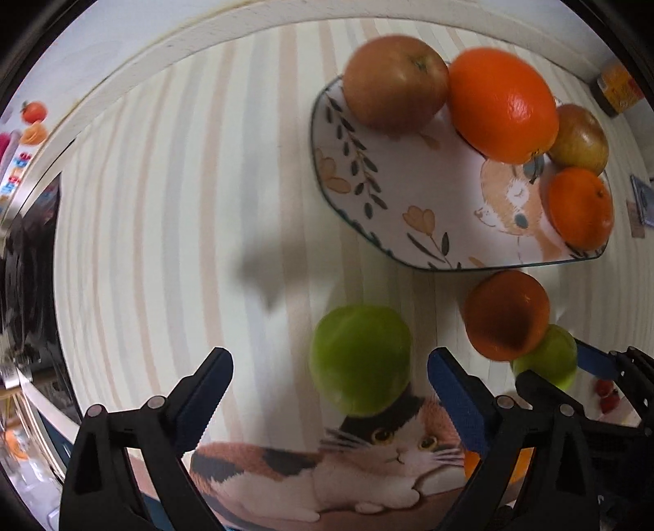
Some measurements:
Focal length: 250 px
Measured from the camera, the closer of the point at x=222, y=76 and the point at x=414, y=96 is the point at x=414, y=96.
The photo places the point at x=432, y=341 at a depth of 14.9 centimeters.
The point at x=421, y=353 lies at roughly 15.0 centimeters from the camera.
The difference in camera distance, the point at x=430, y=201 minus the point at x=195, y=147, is -2.2 centimeters.
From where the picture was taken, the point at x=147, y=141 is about 16.9 centimeters away.
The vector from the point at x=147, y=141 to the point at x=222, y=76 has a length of 9.5 centimeters.
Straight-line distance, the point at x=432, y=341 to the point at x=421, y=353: 1.1 centimeters.
